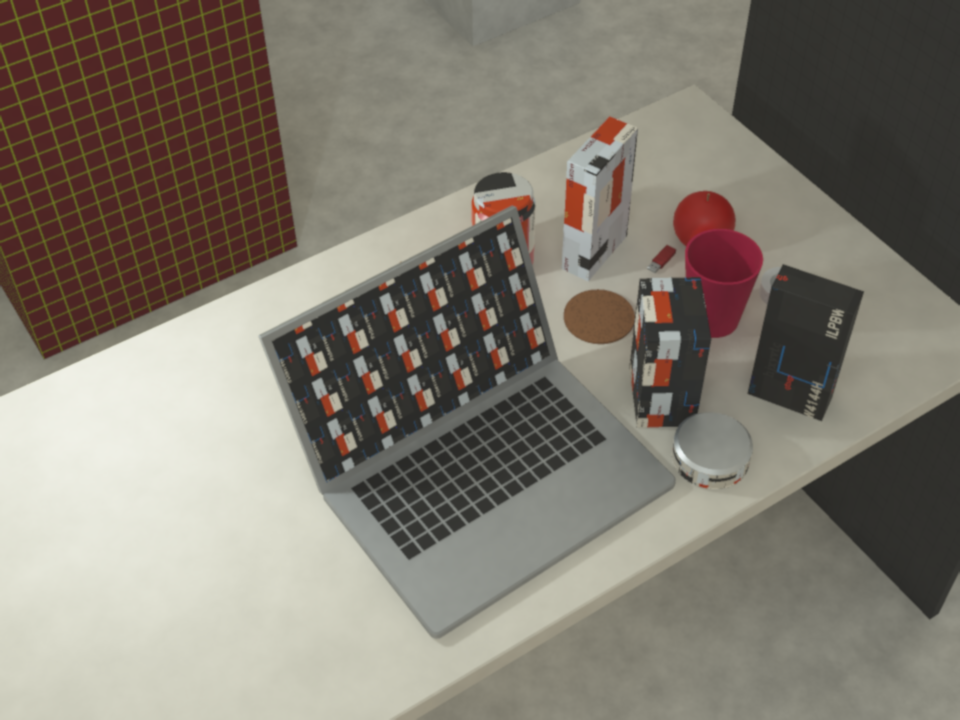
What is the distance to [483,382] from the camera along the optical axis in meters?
1.538

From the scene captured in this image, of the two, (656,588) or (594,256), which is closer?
(594,256)

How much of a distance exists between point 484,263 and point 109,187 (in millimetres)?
1096

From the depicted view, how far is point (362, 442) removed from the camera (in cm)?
147.5

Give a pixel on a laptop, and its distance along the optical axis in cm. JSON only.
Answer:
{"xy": [456, 425], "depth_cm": 152.4}

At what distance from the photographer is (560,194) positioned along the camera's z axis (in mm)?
1782

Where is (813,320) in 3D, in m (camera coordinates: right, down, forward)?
(0.349, -0.041, 1.433)

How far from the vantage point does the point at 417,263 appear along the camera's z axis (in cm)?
144.9

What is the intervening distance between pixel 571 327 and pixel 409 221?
27.3 cm

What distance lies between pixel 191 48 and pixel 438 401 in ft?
3.392

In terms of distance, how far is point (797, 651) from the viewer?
214.3cm

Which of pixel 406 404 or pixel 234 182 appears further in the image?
pixel 234 182

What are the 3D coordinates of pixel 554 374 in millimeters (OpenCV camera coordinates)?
(85, 17, 1571)

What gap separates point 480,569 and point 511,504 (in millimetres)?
86

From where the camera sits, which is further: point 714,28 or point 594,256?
point 714,28

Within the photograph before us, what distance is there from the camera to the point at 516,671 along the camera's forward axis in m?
2.125

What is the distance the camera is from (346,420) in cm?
145.7

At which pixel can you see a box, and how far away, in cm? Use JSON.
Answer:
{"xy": [669, 350], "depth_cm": 143.3}

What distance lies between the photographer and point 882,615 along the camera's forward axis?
7.160 feet
